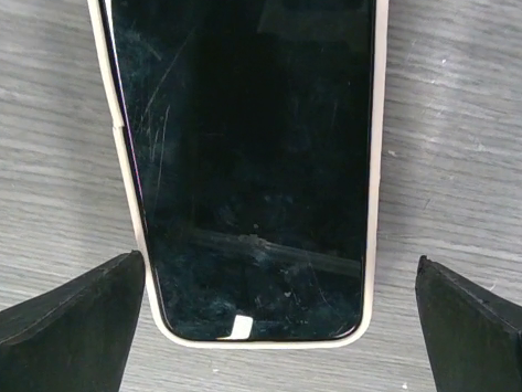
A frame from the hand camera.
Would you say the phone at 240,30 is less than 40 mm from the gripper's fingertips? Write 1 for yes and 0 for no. 0
